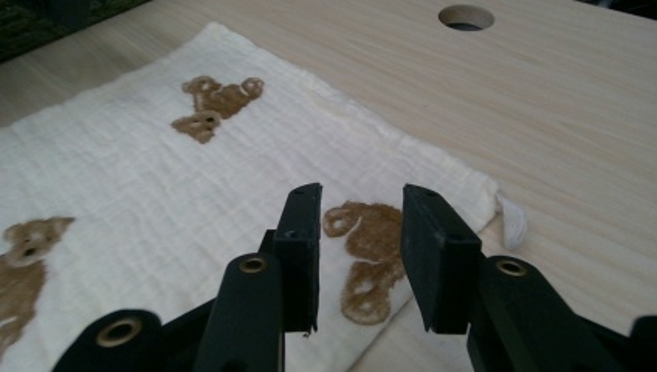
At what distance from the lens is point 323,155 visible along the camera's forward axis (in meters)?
0.21

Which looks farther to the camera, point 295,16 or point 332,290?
point 295,16

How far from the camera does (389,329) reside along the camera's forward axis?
0.15m

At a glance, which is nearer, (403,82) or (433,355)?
(433,355)

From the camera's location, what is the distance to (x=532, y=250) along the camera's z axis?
6.63 inches

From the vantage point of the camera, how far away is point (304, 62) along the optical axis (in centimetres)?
27.8

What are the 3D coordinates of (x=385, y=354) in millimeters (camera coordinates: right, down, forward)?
(25, 73, 145)

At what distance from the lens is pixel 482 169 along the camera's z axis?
0.20m

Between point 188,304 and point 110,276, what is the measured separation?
48mm

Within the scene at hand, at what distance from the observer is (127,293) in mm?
169

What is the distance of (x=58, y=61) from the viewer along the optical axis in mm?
308

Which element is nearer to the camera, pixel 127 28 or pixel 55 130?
pixel 55 130

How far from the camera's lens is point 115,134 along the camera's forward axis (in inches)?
9.52

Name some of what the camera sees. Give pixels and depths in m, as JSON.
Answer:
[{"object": "small white tag", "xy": [513, 217], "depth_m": 0.180}]

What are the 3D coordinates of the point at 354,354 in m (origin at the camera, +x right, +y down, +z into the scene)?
(0.011, 0.073, 0.146)

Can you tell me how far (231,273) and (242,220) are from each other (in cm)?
12.7

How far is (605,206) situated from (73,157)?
33.1cm

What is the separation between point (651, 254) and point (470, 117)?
120mm
